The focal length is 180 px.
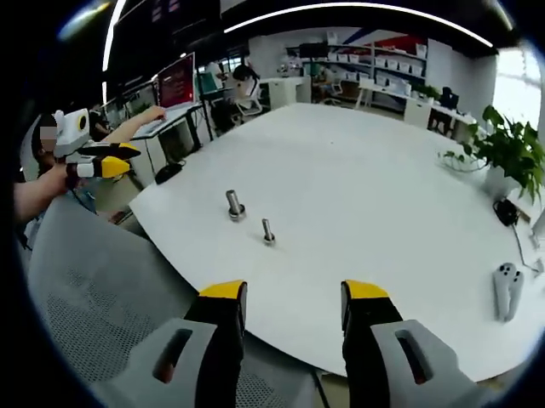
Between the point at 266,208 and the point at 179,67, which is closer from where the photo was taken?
the point at 266,208

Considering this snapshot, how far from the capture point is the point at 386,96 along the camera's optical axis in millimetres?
3632

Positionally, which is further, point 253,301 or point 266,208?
point 266,208

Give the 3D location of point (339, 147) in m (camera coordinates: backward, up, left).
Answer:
(-0.577, 0.198, -0.191)

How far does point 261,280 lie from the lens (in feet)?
0.877

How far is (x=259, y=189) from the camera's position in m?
0.441

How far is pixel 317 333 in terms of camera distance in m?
0.198

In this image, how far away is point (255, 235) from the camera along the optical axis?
0.338 m

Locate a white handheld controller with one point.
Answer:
[507, 289]

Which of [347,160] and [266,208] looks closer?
[266,208]

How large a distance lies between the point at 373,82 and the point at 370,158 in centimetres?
262.8

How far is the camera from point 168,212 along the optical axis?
1.346ft

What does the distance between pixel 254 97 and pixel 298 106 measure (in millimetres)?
1523

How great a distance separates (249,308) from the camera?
0.768 feet

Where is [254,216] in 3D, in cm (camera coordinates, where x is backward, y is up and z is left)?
(-37.5, -2.4, 6.2)

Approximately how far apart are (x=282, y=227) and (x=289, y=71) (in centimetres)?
539.3

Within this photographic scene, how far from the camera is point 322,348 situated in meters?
0.182

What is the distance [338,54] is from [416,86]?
2.996 metres
